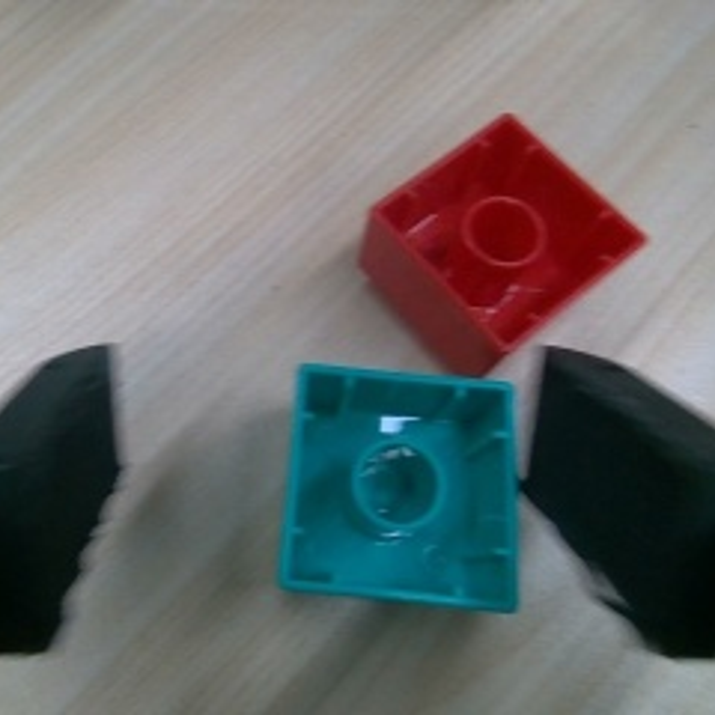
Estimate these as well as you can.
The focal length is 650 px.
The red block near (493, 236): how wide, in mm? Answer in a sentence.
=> The red block near (493, 236) measures 36 mm across.
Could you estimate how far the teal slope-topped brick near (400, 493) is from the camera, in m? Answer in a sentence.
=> Looking through the camera, the teal slope-topped brick near (400, 493) is about 0.099 m away.
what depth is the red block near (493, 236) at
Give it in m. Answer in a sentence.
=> The estimated depth of the red block near (493, 236) from the camera is 0.108 m.
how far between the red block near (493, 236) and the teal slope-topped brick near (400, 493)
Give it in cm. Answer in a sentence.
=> Taking depth into account, the red block near (493, 236) and the teal slope-topped brick near (400, 493) are 4.5 cm apart.
